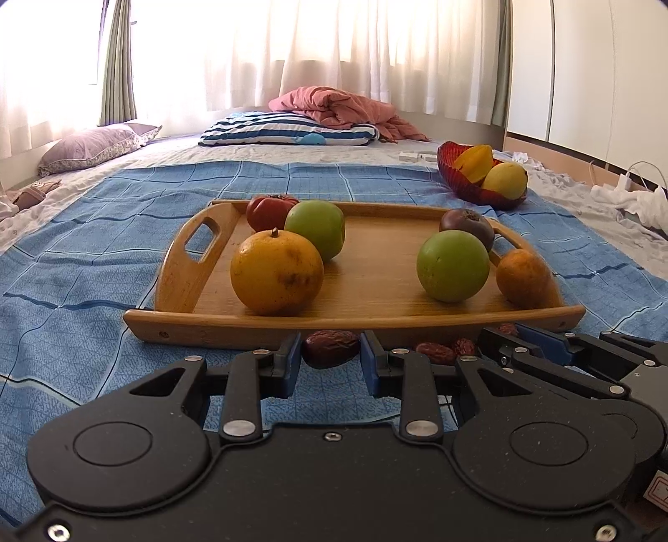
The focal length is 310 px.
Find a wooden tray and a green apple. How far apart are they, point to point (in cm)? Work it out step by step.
Wooden tray: at (372, 288), depth ~ 26.4 cm
Green apple: at (318, 221), depth ~ 27.0 cm
Gap across the image ~ 7.4 cm
Depth gap = 27.0 - 26.4 = 0.6 cm
Distance = sqrt(gap across the image**2 + depth gap**2) = sqrt(7.4**2 + 0.6**2) = 7.4 cm
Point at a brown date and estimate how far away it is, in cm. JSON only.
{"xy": [325, 349], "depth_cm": 14.0}
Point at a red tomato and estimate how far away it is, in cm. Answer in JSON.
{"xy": [265, 211], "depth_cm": 32.0}
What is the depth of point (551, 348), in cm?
15.5
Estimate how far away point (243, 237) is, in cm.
33.7
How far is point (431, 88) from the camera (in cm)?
153.4
